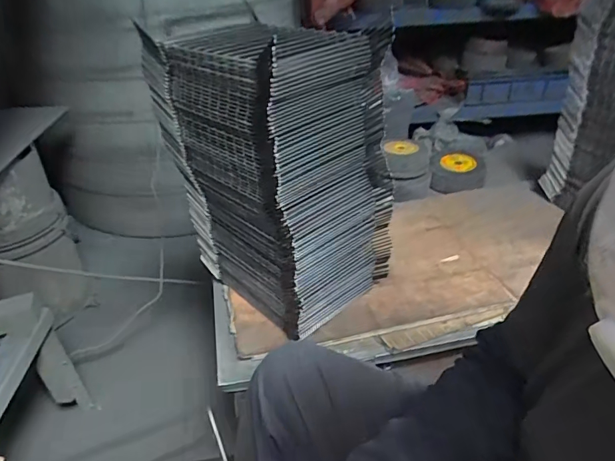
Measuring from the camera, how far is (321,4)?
214.6cm

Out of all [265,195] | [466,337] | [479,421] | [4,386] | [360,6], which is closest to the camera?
[479,421]

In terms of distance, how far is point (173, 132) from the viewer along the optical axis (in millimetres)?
685

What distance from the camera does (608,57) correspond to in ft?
2.927

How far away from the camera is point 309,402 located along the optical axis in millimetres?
564

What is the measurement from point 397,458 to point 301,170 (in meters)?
0.372

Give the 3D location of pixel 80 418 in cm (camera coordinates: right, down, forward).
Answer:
(-57.2, 47.3, 112.2)

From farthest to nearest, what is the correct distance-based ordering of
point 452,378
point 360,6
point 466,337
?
1. point 360,6
2. point 466,337
3. point 452,378

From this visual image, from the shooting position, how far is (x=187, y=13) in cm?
143.0

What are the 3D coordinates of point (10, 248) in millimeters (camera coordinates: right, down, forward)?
(-846, 52, 1270)

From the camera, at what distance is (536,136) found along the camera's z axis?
2.373 meters

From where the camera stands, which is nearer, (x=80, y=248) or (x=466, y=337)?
(x=466, y=337)

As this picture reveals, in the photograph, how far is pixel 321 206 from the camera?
0.664 metres

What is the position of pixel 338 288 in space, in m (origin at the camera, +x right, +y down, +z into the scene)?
(0.052, 0.097, 0.750)

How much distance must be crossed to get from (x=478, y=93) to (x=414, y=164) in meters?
1.529

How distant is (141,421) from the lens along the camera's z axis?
119.7 centimetres

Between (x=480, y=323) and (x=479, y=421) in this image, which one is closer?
(x=479, y=421)

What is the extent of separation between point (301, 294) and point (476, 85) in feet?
7.093

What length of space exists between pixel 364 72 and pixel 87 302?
122.9cm

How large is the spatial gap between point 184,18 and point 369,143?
3.444 ft

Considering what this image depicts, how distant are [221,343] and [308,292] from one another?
0.547 feet

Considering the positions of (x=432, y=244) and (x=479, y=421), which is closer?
(x=479, y=421)

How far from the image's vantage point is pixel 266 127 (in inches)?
21.41
